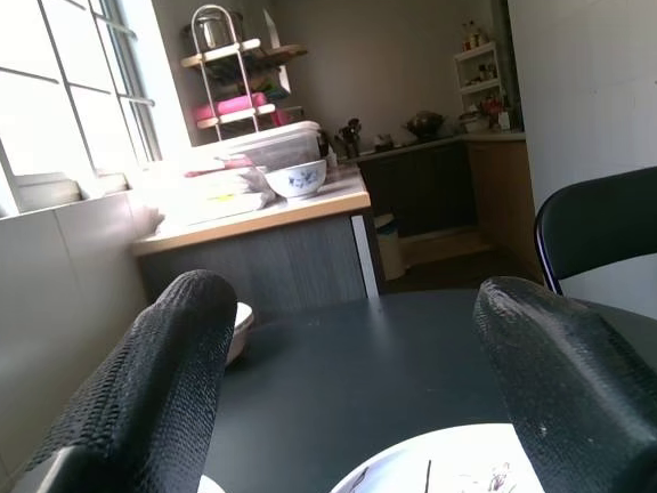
How far does the camera sit from the surface at x=264, y=425? No need to be exact. Spell it out. Answer: Forty-six centimetres
Find the difference in distance from the camera, the surface at x=122, y=21 versus the surface at x=297, y=402. No need to be exact. Spell it out. Answer: Sixty-three centimetres
What depth does the camera see the surface at x=574, y=338 at? No need to be exact. Spell it out. Answer: Seven centimetres
